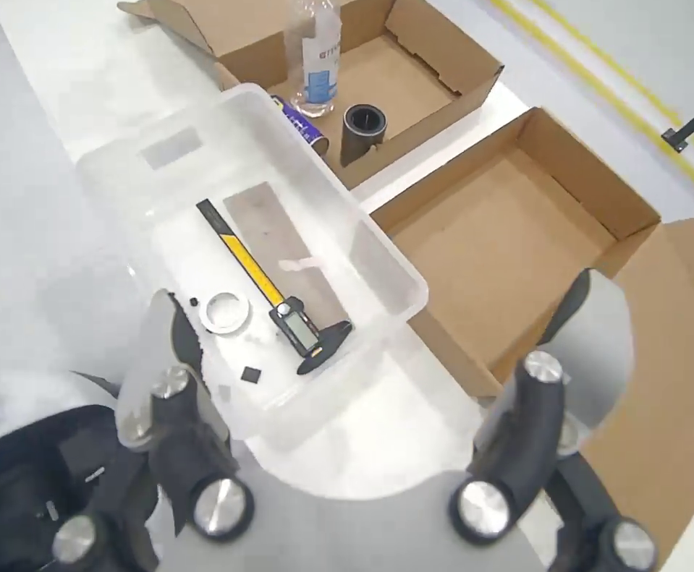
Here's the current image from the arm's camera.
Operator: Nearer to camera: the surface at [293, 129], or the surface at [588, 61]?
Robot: The surface at [293, 129].
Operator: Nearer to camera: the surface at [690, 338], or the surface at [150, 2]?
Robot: The surface at [690, 338].
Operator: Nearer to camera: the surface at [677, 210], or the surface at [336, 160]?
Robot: The surface at [336, 160].
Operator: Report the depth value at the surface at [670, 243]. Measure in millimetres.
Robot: 388 mm.
